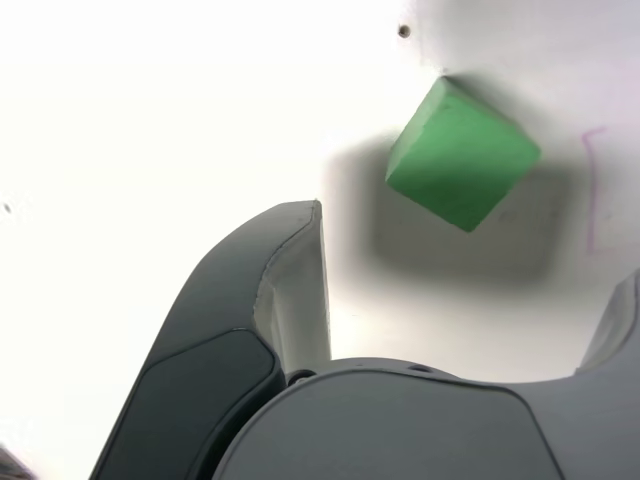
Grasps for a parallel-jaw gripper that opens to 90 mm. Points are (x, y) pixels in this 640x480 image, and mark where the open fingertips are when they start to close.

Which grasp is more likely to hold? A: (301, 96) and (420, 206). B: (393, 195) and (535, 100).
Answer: B

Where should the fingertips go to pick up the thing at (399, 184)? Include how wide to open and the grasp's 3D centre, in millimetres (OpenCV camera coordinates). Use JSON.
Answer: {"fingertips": [[398, 224], [516, 36]], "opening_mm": 89, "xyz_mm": [56, -41, 165]}

